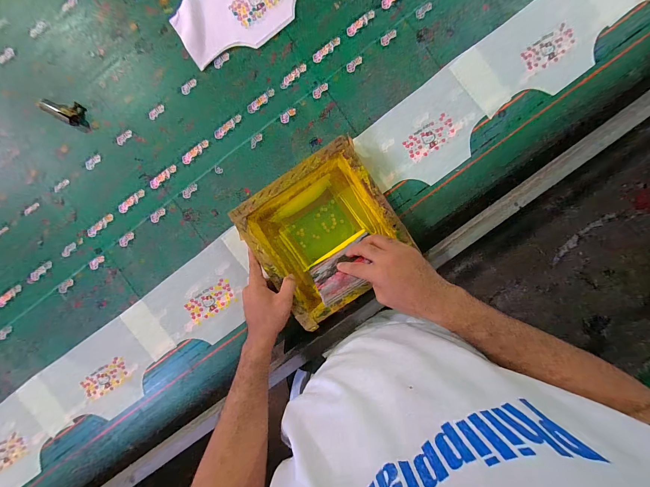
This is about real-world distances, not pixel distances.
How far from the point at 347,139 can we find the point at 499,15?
36.1 cm

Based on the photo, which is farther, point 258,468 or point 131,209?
point 131,209

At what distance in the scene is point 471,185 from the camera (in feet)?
1.68

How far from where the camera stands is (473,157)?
50.7 centimetres

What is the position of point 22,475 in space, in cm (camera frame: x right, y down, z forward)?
(-61.3, 47.0, 56.1)

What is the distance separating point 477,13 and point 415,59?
5.30 inches

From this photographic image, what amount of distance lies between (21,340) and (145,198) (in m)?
0.37

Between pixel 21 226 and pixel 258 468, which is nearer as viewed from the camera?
pixel 258 468

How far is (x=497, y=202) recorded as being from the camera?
51.7cm

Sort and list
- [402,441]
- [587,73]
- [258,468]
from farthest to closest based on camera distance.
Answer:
[587,73] → [258,468] → [402,441]

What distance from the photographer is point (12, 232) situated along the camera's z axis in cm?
54.7

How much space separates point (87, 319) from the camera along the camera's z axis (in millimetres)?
538

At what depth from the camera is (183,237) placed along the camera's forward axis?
53.0 cm

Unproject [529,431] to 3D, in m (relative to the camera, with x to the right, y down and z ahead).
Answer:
(0.146, 0.134, 0.198)

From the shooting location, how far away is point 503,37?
498 millimetres

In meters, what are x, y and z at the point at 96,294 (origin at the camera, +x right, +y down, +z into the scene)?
(-0.440, 0.099, 0.533)

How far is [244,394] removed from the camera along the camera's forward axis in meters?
0.39

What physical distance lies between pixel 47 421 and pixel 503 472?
2.561ft

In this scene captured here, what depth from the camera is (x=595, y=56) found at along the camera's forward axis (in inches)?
19.62

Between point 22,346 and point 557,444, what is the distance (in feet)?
2.70

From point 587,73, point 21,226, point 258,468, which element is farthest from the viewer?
point 21,226

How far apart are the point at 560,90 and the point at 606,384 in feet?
1.58

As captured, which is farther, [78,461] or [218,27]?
[78,461]
